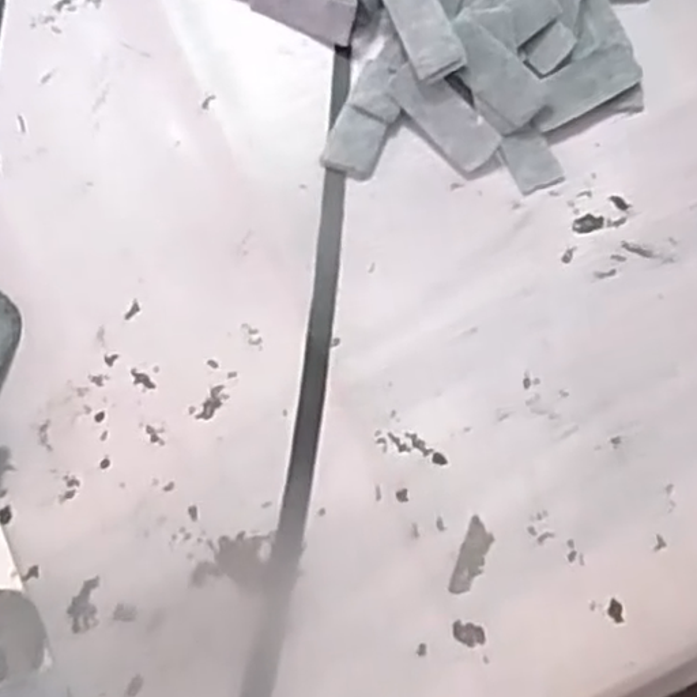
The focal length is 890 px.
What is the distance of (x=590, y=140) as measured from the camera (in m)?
0.333

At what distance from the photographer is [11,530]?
0.989 feet

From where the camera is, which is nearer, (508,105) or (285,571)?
(285,571)

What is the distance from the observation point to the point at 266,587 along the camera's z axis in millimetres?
297

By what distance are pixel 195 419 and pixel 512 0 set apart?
0.642ft

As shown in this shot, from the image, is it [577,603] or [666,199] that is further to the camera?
[666,199]

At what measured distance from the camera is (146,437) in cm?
31.0

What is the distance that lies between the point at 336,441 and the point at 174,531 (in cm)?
6.1

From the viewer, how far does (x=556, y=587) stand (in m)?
0.290

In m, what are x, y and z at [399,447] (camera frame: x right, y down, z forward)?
(0.017, 0.033, 0.304)

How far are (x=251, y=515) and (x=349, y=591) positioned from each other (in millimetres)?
41

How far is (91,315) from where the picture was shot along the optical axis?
32.2 centimetres

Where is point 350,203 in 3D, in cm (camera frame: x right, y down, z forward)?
(0.1, -5.4, 33.0)

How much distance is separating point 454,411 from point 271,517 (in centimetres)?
7.1

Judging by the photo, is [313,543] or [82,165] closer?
[313,543]

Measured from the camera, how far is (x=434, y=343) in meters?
0.314

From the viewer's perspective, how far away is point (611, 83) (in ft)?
1.100

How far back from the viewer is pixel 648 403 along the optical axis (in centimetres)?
30.4

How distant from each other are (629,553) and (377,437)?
90 mm

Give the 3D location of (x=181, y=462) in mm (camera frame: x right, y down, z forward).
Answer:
(-57, 39, 308)

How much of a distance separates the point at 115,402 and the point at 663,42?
0.252 m
